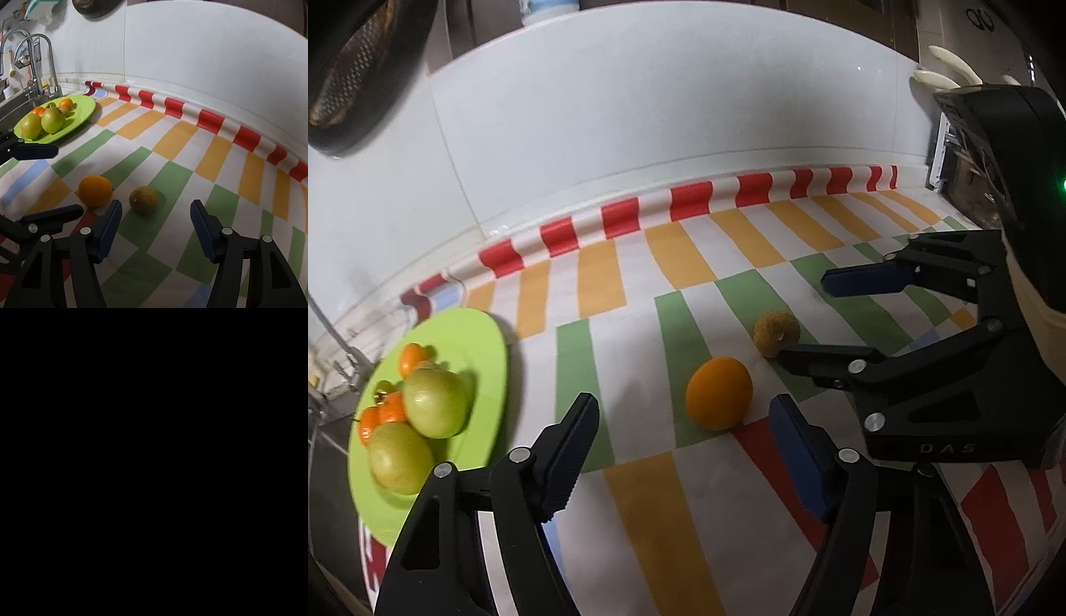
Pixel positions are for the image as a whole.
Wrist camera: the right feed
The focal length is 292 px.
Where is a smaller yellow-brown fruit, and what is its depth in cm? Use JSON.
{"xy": [776, 333], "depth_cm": 15.5}
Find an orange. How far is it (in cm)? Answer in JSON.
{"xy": [719, 394], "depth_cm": 13.1}
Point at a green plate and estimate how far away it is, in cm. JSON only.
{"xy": [486, 341], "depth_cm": 18.1}
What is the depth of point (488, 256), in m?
0.246
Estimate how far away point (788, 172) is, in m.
0.288
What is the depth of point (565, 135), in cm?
21.9
